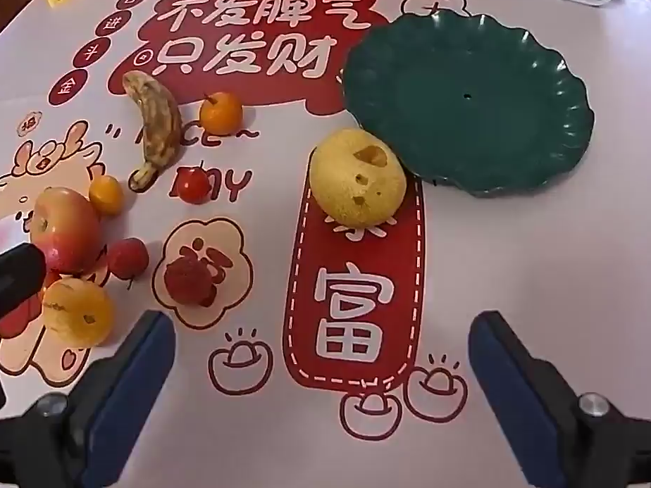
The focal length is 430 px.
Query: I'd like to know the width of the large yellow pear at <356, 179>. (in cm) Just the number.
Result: 7.1
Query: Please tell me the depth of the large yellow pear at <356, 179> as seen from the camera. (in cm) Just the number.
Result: 28.1
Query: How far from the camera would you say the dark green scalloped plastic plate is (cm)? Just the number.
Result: 36.9
